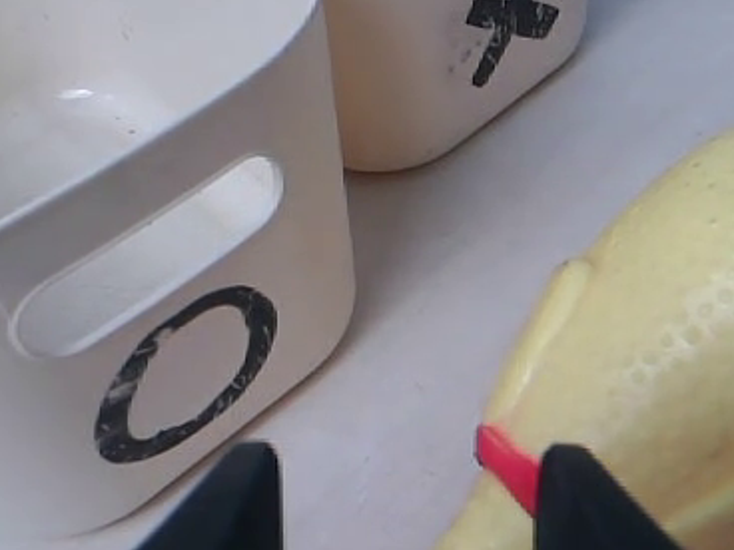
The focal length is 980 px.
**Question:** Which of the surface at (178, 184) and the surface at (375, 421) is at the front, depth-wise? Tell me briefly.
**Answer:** It's the surface at (178, 184).

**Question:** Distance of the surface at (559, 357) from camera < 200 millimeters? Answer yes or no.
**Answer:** no

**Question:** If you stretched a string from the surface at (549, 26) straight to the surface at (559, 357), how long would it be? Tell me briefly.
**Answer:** I get 217 millimeters.

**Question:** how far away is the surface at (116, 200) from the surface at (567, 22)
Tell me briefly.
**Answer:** Estimated: 255 millimeters.

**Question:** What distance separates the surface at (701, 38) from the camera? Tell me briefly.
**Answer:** It's 454 millimeters away.

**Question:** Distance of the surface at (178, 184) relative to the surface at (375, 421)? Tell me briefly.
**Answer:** Best guess: 132 millimeters.

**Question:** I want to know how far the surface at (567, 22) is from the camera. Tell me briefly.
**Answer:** Roughly 421 millimeters from the viewpoint.

